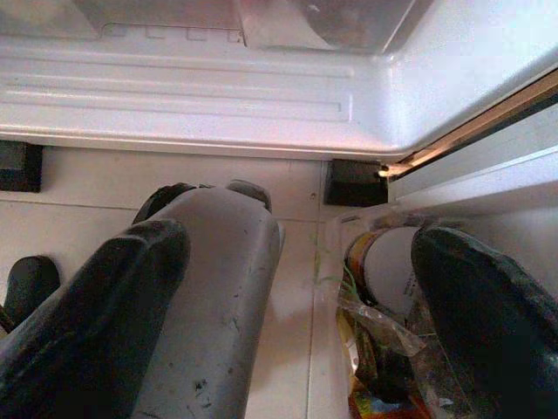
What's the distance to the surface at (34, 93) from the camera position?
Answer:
42.4 cm
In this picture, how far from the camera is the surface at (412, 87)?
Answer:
38.7 cm
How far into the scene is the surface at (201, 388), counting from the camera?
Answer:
9.1 cm
